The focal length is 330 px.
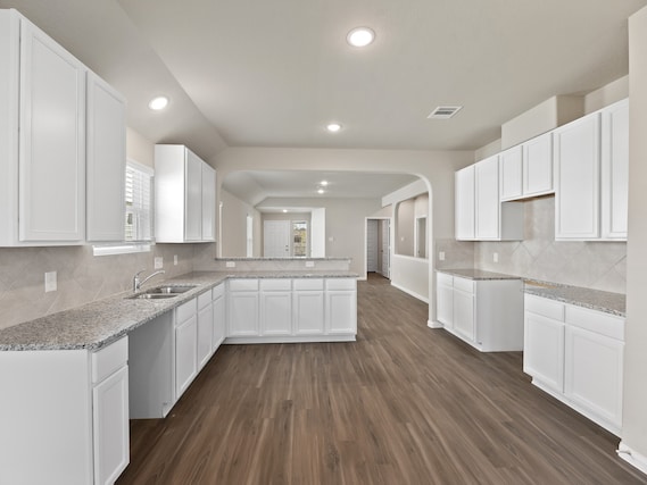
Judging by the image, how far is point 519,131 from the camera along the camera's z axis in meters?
3.55

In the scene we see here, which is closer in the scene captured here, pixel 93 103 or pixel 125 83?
pixel 93 103

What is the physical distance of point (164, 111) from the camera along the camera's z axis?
2.96 meters

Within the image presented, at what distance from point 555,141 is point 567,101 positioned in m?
0.47

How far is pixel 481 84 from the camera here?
112 inches

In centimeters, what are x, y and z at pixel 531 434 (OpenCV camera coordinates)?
(142, 131, 224)

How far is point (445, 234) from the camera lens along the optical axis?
192 inches

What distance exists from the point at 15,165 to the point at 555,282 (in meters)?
4.30

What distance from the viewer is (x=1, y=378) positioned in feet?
4.52

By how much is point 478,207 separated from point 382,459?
11.0 feet

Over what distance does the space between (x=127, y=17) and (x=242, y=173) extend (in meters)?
4.29

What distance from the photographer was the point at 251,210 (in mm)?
10035

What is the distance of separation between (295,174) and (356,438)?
5240 mm

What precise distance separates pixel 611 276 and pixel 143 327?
3.81 m

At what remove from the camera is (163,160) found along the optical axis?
338 centimetres

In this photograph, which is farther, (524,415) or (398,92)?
(398,92)

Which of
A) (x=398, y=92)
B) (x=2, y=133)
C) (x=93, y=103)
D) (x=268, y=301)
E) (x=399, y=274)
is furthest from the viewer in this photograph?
(x=399, y=274)

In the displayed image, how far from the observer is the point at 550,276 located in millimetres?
3476

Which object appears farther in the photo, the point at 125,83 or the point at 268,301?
the point at 268,301

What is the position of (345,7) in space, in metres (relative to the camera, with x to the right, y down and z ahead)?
(0.13, -1.39, 1.92)

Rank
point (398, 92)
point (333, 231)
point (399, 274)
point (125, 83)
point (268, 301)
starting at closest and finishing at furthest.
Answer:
point (125, 83)
point (398, 92)
point (268, 301)
point (399, 274)
point (333, 231)

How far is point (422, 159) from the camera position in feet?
16.0

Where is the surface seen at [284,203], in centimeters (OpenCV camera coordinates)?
(-125, -125, 1048)
